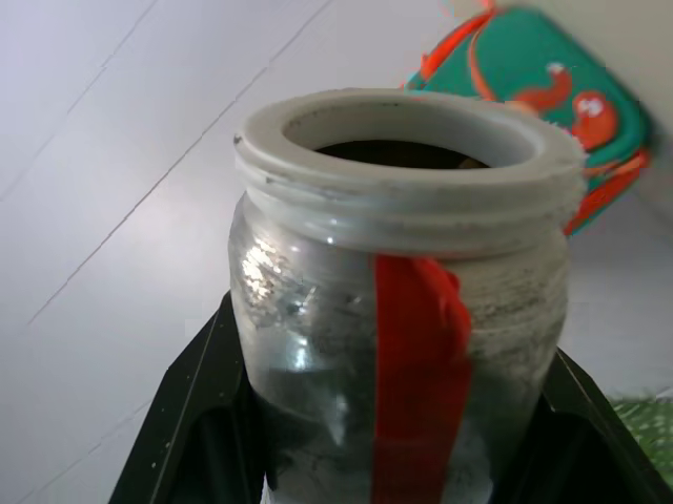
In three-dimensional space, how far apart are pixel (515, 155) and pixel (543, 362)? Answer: 3.1 centimetres
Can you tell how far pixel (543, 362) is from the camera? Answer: 6.1 centimetres
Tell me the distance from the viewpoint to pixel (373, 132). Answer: 6.9 centimetres
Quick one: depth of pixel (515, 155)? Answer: 6.2 centimetres
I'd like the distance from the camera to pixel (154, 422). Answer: 5.9 centimetres
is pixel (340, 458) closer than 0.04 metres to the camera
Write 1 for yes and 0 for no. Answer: 0
